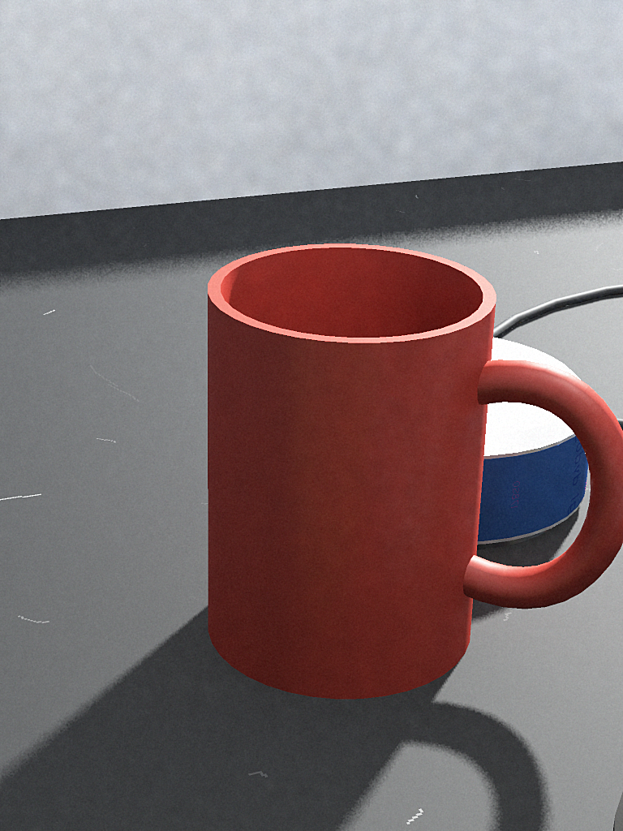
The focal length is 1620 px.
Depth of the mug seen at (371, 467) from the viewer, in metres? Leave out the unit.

0.358

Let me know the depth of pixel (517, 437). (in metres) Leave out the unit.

0.438

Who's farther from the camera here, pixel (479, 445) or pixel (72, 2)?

pixel (72, 2)

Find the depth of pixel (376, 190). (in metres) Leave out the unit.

0.767

